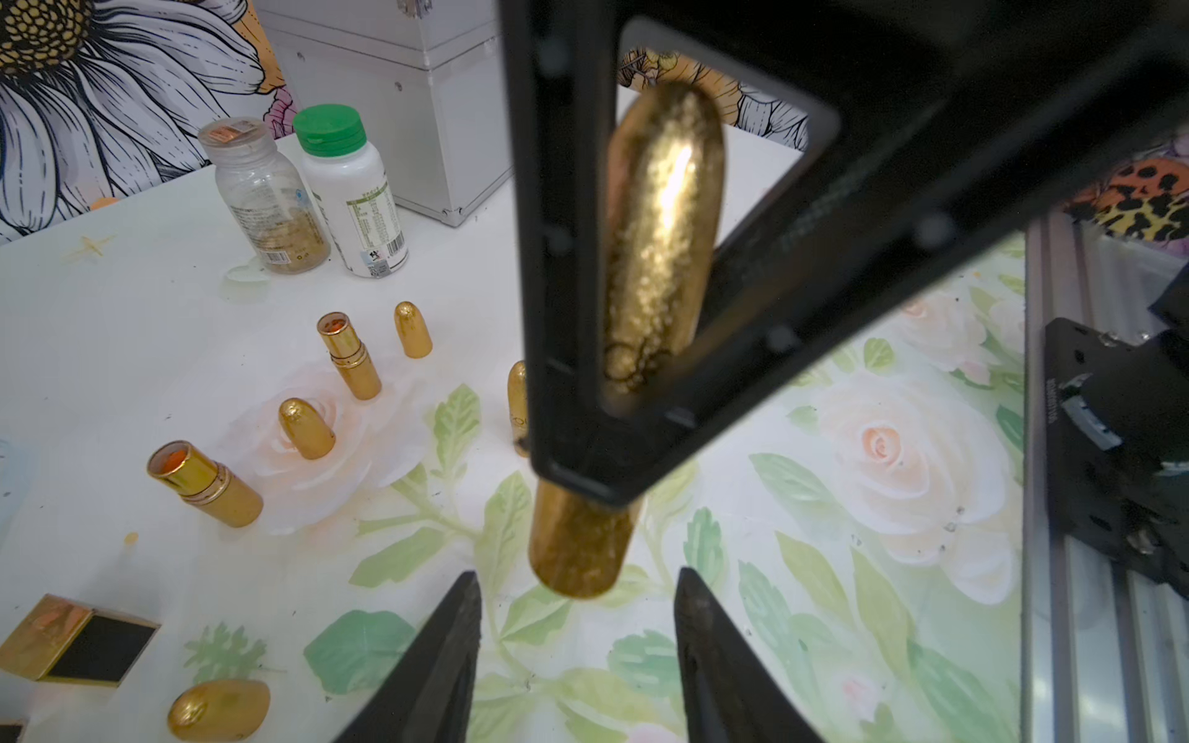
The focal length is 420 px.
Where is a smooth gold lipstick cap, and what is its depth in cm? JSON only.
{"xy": [303, 424], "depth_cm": 23.1}
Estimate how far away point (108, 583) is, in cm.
20.4
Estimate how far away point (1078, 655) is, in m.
0.213
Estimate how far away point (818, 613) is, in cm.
21.6
